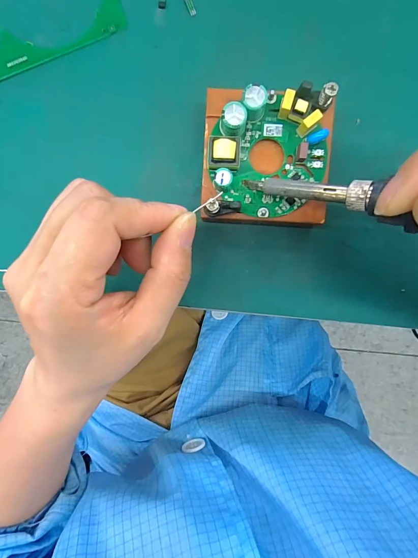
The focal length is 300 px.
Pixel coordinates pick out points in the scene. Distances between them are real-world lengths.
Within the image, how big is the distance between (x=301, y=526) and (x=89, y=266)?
0.20 metres

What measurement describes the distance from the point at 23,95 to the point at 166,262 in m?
0.16

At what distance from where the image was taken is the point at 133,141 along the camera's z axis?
197 mm

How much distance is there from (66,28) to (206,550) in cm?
31.2

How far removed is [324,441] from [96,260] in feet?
0.74

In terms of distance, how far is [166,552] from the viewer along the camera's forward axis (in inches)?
6.61

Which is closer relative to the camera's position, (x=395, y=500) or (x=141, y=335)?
(x=141, y=335)

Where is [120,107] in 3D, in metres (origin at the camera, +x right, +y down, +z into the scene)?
(-0.056, -0.109, 0.194)

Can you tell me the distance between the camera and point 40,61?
18.5 cm

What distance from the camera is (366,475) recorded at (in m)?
0.21

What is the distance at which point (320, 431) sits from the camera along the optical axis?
24.6 centimetres

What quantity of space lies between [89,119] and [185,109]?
0.06 metres

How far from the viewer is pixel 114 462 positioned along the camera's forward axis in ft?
1.09

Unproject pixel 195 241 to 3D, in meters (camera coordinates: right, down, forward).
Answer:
(-0.009, -0.024, 0.193)

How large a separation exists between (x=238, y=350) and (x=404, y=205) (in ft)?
0.87

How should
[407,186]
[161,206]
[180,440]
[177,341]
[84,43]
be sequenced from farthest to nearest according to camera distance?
[177,341], [180,440], [84,43], [161,206], [407,186]

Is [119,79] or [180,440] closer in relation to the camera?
[119,79]

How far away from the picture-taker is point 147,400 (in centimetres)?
34.0

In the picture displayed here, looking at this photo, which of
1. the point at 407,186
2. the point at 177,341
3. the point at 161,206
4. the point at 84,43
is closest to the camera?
the point at 407,186

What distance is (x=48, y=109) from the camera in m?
0.19

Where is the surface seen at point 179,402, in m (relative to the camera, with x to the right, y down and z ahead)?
(-0.032, 0.135, 0.331)

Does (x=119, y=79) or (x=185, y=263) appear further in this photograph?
(x=119, y=79)

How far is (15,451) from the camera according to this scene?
176 mm
